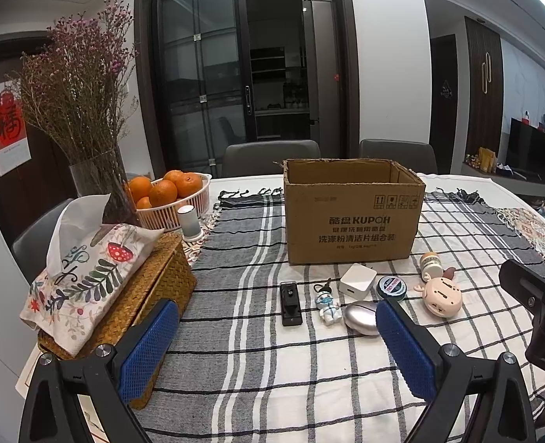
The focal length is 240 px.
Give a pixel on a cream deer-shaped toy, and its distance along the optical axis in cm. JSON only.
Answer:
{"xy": [442, 297], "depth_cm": 26.8}

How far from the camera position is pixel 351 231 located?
36.8cm

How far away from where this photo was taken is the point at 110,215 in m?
0.40

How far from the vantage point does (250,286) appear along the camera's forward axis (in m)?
0.38

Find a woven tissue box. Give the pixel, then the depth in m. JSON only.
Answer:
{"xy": [123, 298], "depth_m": 0.242}

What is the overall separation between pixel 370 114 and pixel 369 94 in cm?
13.8

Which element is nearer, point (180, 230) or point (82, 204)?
point (82, 204)

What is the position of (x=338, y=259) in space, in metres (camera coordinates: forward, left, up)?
(0.400, -0.113, -0.065)

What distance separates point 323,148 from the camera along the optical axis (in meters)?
1.81

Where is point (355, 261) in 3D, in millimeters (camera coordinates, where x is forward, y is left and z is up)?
(402, -145, -70)

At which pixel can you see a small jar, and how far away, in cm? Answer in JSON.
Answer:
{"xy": [431, 263], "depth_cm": 32.8}

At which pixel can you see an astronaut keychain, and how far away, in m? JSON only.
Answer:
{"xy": [328, 304], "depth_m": 0.309}

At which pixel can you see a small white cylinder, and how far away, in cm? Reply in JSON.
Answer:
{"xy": [189, 222], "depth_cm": 49.8}

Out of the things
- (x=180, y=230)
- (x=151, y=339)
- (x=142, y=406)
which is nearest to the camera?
(x=151, y=339)

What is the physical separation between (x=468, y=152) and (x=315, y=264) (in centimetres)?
300.5

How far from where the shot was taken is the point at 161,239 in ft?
1.16

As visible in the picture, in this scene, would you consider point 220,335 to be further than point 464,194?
No

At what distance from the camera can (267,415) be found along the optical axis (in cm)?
19.6

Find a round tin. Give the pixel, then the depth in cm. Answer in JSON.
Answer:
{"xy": [391, 289], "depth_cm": 31.9}

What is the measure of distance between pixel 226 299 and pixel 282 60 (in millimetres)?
3631

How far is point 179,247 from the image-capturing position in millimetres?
342

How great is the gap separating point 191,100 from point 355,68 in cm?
118.0

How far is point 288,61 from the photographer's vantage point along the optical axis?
2988 mm
